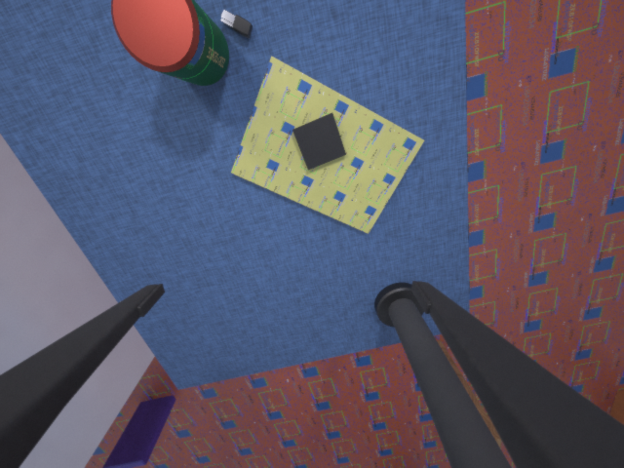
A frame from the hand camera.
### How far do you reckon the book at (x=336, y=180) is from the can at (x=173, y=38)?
24.1 cm

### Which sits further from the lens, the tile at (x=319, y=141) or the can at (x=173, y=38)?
the tile

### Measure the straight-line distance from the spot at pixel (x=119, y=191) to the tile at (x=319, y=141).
30.8 cm

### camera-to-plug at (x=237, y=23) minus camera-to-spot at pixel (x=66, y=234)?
-24.6 cm

